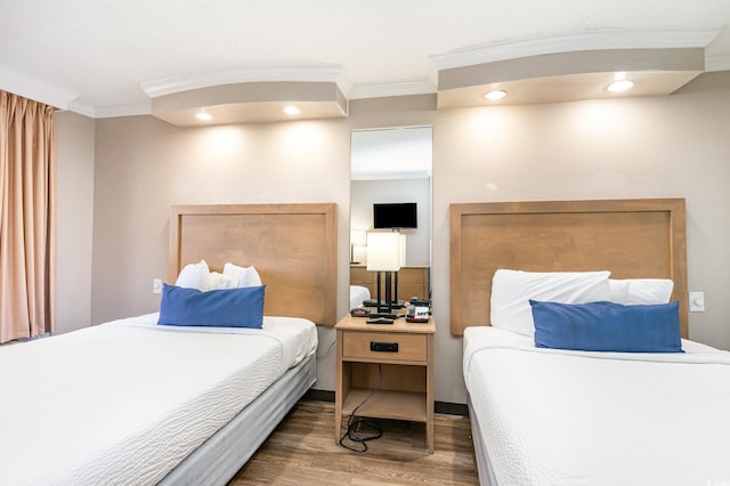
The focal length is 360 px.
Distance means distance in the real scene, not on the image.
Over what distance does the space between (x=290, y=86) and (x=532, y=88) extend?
5.29 feet

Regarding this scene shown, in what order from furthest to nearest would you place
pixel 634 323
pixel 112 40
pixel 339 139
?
1. pixel 339 139
2. pixel 112 40
3. pixel 634 323

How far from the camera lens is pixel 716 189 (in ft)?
7.50

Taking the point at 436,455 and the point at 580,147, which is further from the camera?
the point at 580,147

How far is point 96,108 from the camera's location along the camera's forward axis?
322cm

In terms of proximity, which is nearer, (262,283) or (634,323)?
(634,323)

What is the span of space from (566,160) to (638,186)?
1.55 feet

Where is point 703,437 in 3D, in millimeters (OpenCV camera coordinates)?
(919, 528, 970)

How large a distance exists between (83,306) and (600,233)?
13.8 ft

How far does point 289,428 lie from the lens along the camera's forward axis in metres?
2.34

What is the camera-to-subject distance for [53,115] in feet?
9.55

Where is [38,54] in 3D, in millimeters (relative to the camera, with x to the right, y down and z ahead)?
(-2109, -1218, 2305)

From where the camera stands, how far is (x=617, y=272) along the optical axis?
233 cm

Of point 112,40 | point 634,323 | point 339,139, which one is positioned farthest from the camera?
point 339,139

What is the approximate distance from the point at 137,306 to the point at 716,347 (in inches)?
171

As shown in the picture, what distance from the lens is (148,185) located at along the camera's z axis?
3.15 metres

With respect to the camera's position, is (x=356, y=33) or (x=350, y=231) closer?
(x=356, y=33)

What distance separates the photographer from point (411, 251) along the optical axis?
104 inches

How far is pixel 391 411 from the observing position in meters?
2.23

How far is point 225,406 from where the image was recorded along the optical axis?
60.3 inches

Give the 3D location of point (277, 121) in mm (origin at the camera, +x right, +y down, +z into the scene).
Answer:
(-709, -987, 2900)

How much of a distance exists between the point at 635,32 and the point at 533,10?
678 millimetres

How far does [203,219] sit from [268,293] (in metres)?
0.85
